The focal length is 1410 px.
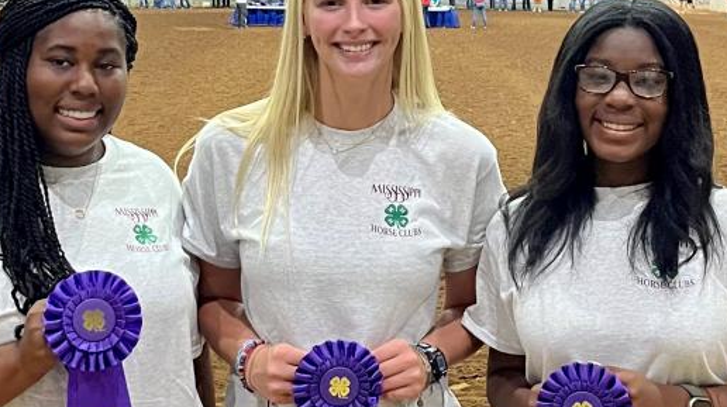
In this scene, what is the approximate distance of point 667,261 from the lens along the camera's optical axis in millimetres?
2126

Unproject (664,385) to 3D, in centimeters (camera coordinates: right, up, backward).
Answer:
(46, -28, -214)

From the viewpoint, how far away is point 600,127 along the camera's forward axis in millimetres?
2215

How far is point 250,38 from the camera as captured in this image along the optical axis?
27.9 meters

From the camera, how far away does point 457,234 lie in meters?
2.32

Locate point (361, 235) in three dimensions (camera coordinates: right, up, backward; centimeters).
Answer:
(0, -5, -224)

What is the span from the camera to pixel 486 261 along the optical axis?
2.27m

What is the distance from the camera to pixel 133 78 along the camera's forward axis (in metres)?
18.4

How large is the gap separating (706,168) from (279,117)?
68 centimetres

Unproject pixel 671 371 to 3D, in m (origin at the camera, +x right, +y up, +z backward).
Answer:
(0.48, -0.26, -2.18)

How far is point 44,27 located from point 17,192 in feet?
0.90

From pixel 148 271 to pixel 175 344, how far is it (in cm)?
12

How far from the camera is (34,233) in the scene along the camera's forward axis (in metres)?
2.07

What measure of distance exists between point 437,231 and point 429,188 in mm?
73

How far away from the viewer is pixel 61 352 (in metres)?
1.99

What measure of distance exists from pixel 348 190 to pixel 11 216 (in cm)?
53

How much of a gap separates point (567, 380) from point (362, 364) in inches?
12.2

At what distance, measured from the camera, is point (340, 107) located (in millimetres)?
2307
